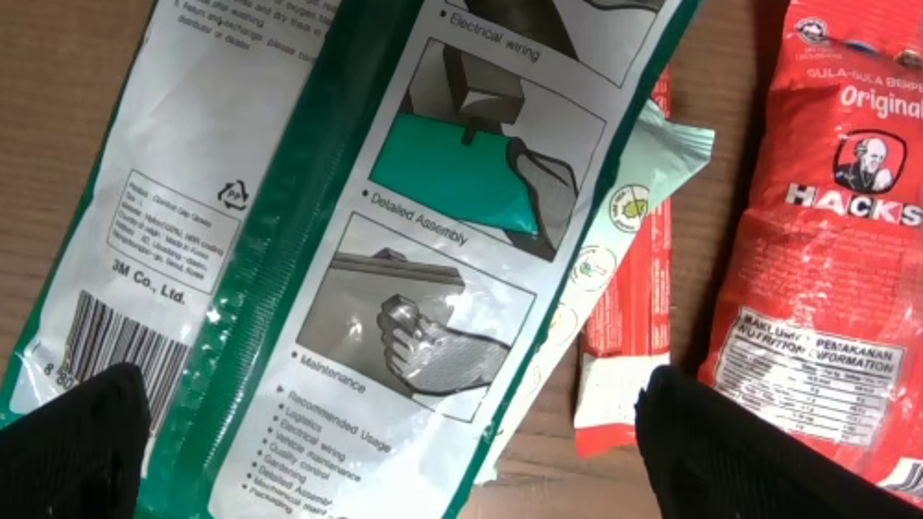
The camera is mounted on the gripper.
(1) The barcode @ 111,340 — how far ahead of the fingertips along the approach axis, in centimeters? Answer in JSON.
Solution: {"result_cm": 5.9}
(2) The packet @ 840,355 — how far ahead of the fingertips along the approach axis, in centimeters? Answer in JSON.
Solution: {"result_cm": 5.8}
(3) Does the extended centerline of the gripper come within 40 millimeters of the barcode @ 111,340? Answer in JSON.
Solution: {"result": false}
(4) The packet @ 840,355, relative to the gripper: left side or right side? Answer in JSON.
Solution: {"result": "right"}
